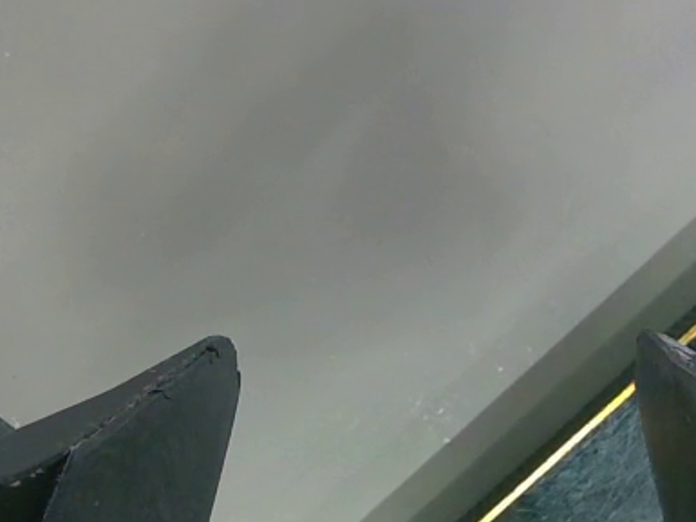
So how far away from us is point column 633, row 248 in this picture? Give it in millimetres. roughly 197 millimetres
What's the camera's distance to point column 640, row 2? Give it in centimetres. roughly 18.5 centimetres
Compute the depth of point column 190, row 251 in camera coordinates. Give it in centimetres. roughly 19.5 centimetres
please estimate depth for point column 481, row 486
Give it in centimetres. roughly 20.9 centimetres
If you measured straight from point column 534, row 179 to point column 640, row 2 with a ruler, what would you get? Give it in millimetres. roughly 56 millimetres
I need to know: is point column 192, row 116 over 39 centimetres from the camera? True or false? false
